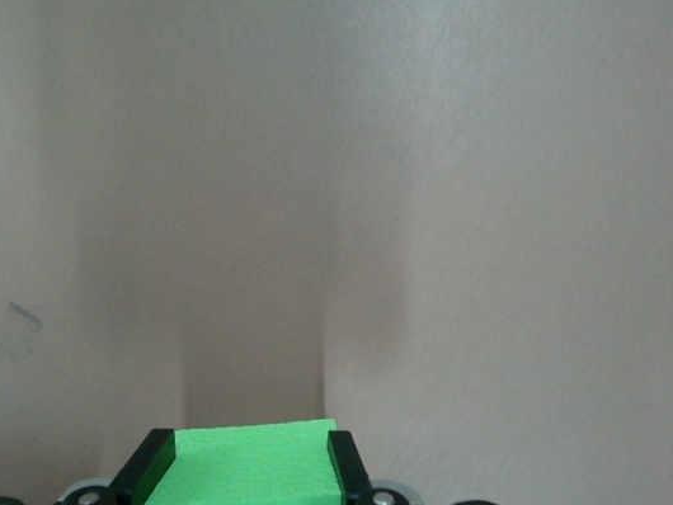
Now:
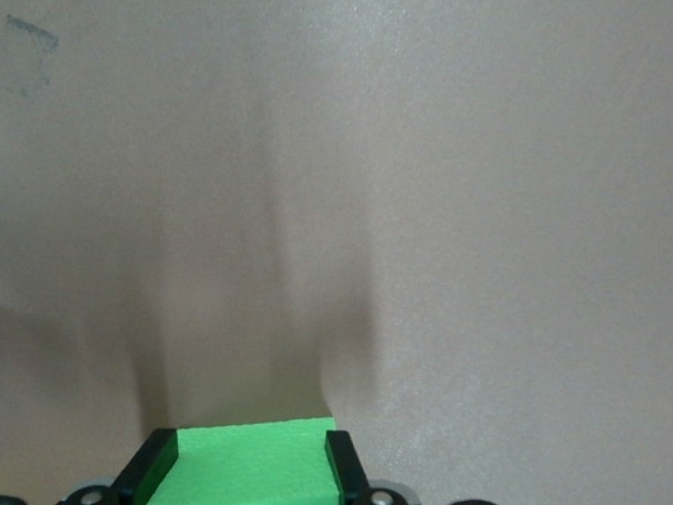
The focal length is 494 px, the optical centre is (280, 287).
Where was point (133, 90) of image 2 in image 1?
[91, 368]
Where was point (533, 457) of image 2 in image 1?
out of view
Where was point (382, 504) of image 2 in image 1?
on the gripper
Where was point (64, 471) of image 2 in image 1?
out of view
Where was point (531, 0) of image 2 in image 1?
[394, 342]
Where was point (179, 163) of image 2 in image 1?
[118, 426]
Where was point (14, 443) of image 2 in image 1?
out of view
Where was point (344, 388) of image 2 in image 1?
out of view
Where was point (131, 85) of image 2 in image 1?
[90, 364]
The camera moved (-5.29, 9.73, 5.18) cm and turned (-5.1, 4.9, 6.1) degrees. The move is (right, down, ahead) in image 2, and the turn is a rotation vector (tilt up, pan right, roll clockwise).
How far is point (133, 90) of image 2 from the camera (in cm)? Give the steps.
Same point in image 1: (91, 368)
Lens distortion: small
With the camera's turn undone = (91, 368) rotated by (5.1, -4.9, -6.1) degrees = (51, 348)
Disparity in y = 348 - 90 = 258 px
Pixels from centre = 348 - 287 = 61 px
Depth = (focal length * move down - pixels from centre * move ahead) / disparity = (494 * 9.73 - 61 * 5.18) / 258 = (4806.62 - 315.98) / 258 = 4490.64 / 258 = 17.4 cm
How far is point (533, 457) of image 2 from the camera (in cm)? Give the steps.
Same point in image 1: out of view, so can't triangulate
Depth by eye: about 18.0 cm
